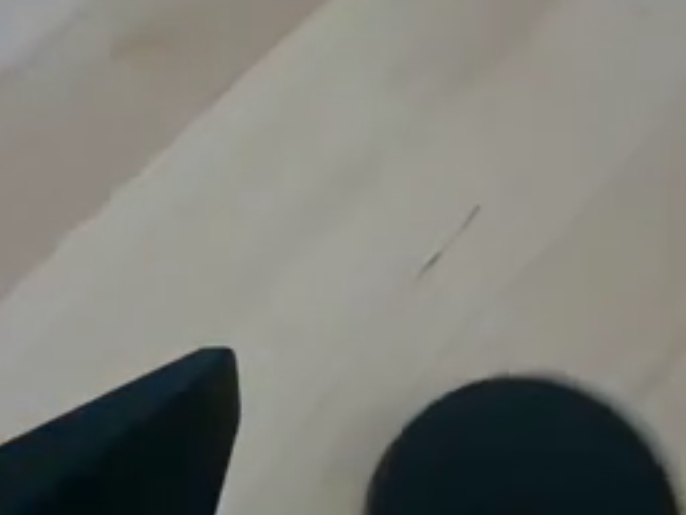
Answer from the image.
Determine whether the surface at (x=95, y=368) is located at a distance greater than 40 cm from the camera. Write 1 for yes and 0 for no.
0

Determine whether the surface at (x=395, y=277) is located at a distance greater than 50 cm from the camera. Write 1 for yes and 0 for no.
0

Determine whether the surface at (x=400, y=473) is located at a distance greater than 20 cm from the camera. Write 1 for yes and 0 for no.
0

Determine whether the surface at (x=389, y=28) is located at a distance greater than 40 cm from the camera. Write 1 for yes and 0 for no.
0

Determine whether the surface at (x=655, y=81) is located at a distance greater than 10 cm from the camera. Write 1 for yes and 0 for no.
1

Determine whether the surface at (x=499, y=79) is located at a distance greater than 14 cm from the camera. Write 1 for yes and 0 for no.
1

